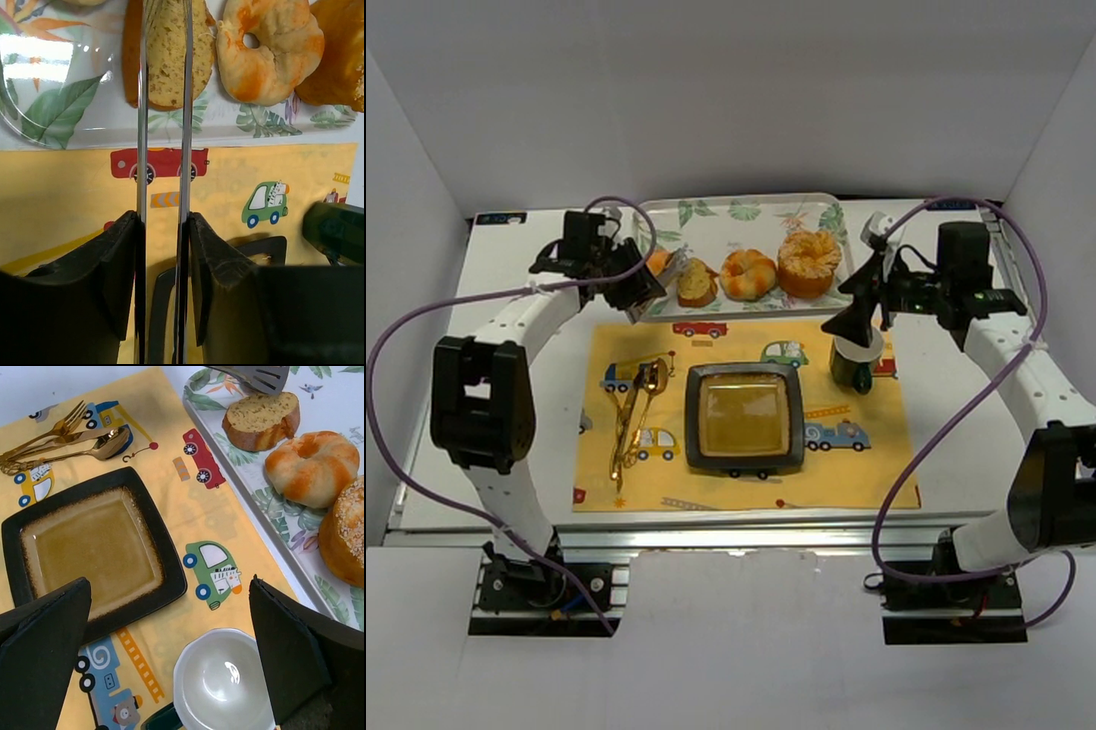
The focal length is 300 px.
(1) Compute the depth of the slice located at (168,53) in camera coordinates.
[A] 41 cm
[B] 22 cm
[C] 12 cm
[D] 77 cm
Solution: [B] 22 cm
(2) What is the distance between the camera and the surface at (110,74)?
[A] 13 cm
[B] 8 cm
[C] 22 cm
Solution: [C] 22 cm
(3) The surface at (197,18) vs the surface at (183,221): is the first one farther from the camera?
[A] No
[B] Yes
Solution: [B] Yes
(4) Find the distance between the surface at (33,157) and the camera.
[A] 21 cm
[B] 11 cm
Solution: [A] 21 cm
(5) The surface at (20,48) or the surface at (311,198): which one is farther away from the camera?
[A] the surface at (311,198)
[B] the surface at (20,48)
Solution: [A] the surface at (311,198)
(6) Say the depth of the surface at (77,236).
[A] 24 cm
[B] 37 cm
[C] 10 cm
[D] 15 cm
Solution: [A] 24 cm
